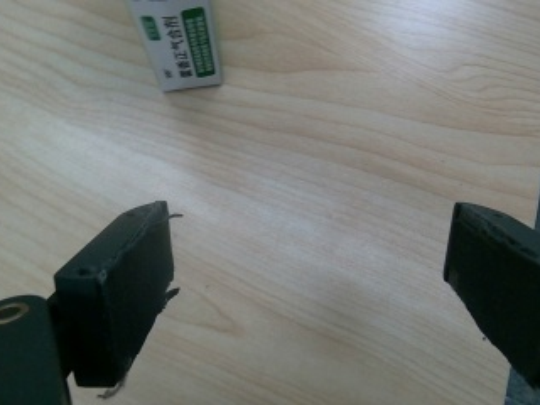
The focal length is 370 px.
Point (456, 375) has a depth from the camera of 133 mm.
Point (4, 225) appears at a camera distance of 143 mm.
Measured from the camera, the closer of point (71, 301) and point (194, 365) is point (71, 301).
